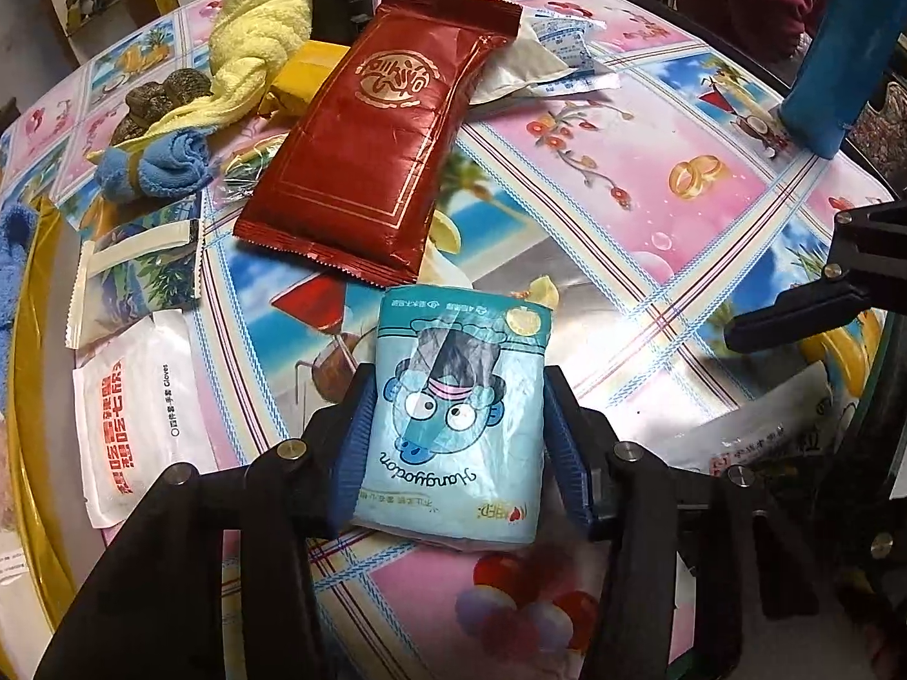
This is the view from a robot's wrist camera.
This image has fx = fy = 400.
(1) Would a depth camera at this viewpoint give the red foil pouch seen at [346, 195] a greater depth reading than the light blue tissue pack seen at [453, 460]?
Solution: yes
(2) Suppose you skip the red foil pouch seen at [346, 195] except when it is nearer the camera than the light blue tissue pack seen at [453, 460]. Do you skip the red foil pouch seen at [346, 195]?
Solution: yes
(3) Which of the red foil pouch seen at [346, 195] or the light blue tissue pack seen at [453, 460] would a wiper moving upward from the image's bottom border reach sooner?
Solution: the light blue tissue pack
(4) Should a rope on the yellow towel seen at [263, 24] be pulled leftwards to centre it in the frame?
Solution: no
